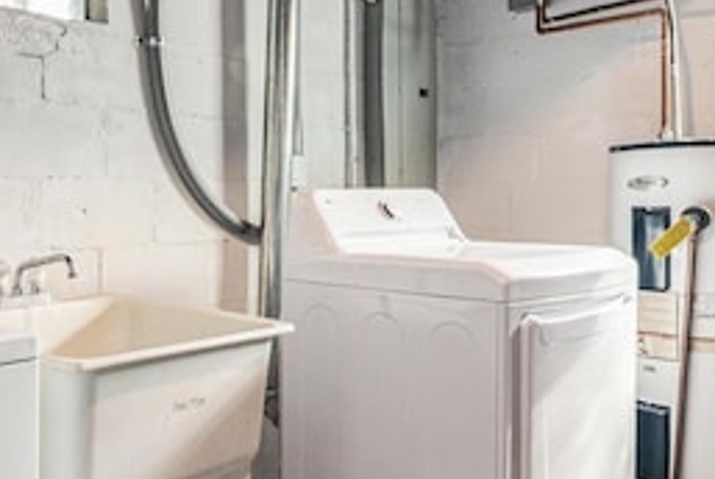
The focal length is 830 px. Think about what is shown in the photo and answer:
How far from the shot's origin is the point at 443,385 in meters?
2.03

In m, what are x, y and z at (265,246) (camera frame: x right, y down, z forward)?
(-0.30, 0.02, 2.62)

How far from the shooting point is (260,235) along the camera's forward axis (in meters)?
2.75

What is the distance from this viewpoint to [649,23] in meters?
3.31

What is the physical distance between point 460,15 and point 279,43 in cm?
131

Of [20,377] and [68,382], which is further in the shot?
[68,382]

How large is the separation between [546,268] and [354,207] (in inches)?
22.6

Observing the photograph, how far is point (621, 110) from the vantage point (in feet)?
11.1

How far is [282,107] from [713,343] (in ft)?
4.99

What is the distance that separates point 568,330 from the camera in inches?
81.9

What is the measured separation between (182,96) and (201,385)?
1222mm

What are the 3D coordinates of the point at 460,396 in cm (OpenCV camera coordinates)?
(21, 35, 201)

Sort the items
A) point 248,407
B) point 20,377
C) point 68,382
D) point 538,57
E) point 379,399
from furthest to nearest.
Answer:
point 538,57 > point 379,399 > point 248,407 > point 68,382 > point 20,377

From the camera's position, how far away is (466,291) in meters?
1.98

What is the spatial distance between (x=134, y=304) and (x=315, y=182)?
110 cm

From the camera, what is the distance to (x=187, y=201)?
259 centimetres

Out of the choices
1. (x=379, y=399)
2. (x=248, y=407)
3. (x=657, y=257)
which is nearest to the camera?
(x=248, y=407)

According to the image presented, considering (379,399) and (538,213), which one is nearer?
(379,399)

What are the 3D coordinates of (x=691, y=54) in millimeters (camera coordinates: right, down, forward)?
(1140, -664, 3245)

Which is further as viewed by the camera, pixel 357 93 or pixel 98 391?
pixel 357 93

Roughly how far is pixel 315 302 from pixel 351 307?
122 millimetres

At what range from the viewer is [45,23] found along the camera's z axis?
213cm

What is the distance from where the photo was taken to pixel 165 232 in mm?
2522
